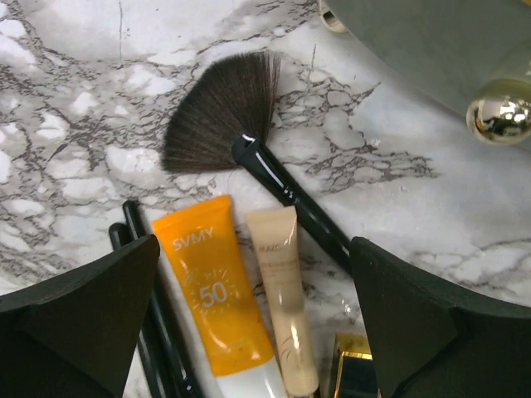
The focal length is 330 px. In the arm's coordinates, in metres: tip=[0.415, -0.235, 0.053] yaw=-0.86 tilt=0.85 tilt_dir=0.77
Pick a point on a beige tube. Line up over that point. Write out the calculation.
Beige tube: at (271, 227)
Going straight down, the gripper lands at: (258, 237)
Gap right in the picture ≈ 0.007 m
Gap up in the picture ≈ 0.006 m
Picture right, in the arm's axes = (cos(yaw), sin(yaw)) = (cos(-0.86), sin(-0.86)) = (0.652, -0.758)
Picture up, in the arm's axes = (-sin(yaw), cos(yaw)) = (0.758, 0.652)
Move = gap right · picture right + gap up · picture up = 0.007 · (0.652, -0.758) + 0.006 · (0.758, 0.652) = (0.009, -0.001) m
Target = tip + move = (0.415, -0.235) + (0.009, -0.001) = (0.424, -0.236) m
Distance to move = √(0.009² + (-0.001)²) = 0.009 m
Lined up already (within 0.02 m)? 0.009 < 0.02, so yes
